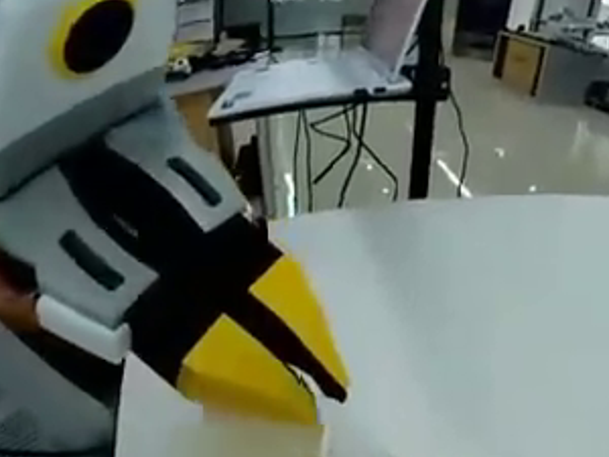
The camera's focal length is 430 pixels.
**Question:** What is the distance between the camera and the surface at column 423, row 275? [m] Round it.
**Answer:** Close to 0.44 meters.

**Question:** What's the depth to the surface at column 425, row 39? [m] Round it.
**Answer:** Approximately 0.65 meters.

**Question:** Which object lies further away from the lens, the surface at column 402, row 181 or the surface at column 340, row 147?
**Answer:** That would be the surface at column 340, row 147.

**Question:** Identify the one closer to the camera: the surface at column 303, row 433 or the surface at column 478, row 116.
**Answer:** It looks like the surface at column 303, row 433 is nearer.

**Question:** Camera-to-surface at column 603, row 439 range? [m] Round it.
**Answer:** The surface at column 603, row 439 sits about 0.24 meters away.

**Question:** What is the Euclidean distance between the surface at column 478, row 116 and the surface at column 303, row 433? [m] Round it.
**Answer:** Just about 3.61 meters.

